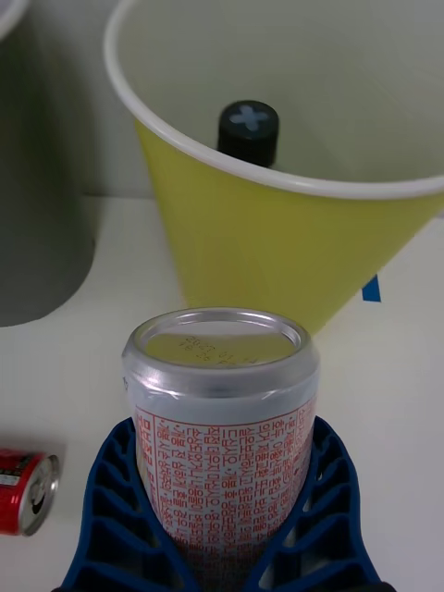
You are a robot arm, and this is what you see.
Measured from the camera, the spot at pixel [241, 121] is 17 centimetres away.
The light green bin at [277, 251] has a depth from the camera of 18 centimetres.
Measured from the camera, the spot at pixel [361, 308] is 37 centimetres away.
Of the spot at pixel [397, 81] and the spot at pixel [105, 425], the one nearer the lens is the spot at pixel [397, 81].
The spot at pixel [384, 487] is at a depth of 29 centimetres.
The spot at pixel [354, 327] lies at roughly 36 centimetres from the camera.
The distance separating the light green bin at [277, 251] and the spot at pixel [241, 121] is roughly 6 centimetres.
